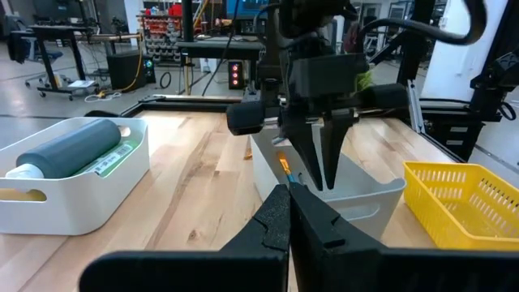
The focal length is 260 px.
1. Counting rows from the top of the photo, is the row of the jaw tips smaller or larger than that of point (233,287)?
smaller
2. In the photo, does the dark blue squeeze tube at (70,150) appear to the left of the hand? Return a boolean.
true
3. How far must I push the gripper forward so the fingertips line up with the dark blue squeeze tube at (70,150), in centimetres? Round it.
22
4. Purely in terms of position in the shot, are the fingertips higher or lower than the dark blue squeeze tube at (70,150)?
lower
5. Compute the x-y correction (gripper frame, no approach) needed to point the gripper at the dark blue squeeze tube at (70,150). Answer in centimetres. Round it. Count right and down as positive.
-26, 6
